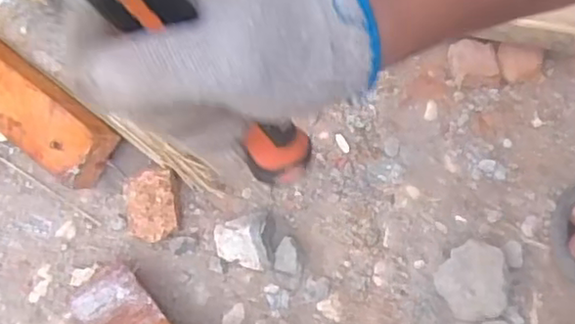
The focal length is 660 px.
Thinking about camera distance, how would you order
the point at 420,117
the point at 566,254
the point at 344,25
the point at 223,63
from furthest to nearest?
the point at 420,117, the point at 566,254, the point at 344,25, the point at 223,63

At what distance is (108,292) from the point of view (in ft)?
1.75

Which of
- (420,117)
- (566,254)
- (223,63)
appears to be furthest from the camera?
(420,117)

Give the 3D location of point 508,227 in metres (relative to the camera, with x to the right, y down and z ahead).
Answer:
(0.193, 0.057, 0.576)

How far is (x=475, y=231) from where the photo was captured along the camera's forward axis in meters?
0.58

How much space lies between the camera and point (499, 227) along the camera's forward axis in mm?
577

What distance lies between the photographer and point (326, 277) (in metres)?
0.57

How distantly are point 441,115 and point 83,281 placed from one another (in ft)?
1.17

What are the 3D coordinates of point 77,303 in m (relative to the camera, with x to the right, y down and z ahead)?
(-0.168, 0.114, 0.533)

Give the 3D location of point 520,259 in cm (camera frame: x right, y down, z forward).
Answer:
(19.9, 8.3, 56.3)

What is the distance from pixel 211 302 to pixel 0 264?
19.0 centimetres

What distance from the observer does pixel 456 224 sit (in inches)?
22.93

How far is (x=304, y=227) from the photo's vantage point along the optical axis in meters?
0.59

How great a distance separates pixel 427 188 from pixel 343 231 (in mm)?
87

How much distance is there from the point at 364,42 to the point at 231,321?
33.8cm

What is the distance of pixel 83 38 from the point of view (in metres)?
0.25

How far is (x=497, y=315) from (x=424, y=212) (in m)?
0.11

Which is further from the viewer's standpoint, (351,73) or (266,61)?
(351,73)

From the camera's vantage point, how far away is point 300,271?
1.864ft

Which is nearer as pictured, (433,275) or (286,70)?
(286,70)

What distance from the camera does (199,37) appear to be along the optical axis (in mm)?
246

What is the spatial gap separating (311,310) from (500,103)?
0.878ft

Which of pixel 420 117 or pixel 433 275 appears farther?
pixel 420 117
